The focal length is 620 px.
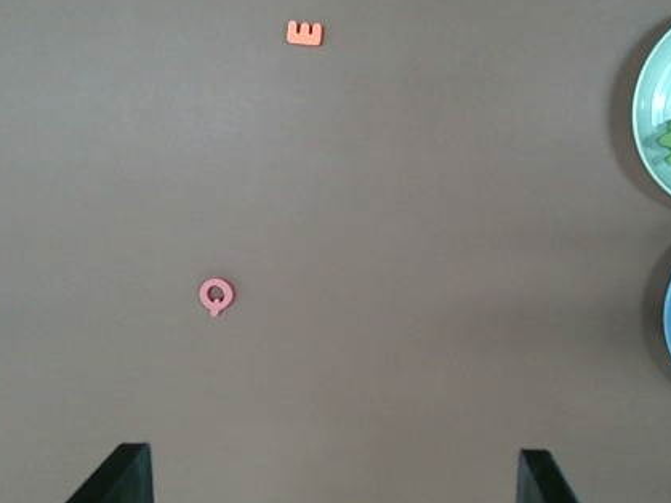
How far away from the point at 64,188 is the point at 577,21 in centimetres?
52.6

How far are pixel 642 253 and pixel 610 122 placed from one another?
0.14 metres

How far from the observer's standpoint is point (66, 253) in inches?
25.35

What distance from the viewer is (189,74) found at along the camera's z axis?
0.61 metres

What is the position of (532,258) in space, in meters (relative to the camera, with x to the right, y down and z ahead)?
(0.198, 0.007, 0.611)

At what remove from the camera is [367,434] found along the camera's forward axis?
653 mm

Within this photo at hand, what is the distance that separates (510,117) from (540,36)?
81 millimetres

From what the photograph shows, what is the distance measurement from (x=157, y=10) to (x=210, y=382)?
1.221ft

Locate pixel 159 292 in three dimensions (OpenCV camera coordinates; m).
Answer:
(-0.178, 0.041, 0.644)

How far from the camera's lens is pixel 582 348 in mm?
623

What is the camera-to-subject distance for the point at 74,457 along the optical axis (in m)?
0.68

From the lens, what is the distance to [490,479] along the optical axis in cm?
65.2

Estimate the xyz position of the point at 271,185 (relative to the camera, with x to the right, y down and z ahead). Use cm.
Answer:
(-6.2, -6.6, 61.8)

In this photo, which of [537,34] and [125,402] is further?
[125,402]

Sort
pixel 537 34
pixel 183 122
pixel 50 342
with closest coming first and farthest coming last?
pixel 537 34
pixel 183 122
pixel 50 342

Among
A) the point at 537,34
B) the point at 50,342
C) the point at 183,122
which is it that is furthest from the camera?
the point at 50,342

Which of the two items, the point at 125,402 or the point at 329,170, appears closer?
the point at 329,170

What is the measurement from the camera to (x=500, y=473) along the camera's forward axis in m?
0.65

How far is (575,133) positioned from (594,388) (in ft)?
0.86

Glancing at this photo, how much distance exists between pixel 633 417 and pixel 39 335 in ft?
2.05

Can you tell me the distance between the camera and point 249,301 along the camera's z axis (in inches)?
25.15

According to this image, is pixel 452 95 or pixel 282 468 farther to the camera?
pixel 282 468

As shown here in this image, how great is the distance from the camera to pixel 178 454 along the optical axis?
671 mm
